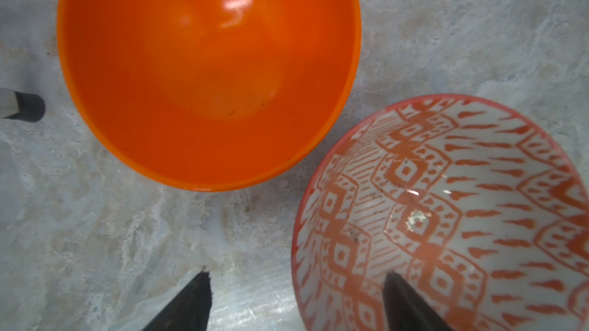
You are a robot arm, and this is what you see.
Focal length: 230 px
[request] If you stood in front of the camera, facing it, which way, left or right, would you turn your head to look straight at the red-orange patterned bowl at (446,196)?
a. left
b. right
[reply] a
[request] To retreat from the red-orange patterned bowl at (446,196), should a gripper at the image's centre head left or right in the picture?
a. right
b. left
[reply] b
